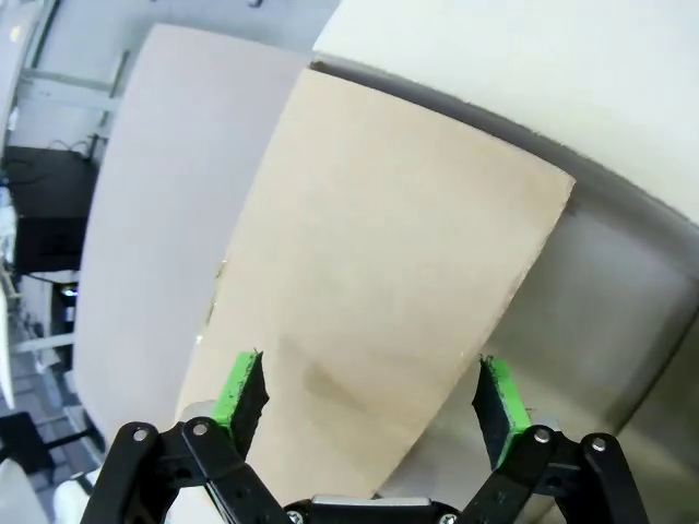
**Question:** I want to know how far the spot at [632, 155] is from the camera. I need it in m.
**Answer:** 0.094 metres

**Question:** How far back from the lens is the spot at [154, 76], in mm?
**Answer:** 372 millimetres

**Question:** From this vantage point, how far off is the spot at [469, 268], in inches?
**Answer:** 4.6 inches

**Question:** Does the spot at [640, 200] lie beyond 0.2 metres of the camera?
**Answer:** no

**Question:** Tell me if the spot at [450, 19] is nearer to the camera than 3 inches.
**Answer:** no

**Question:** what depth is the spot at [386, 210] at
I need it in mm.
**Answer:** 131 millimetres

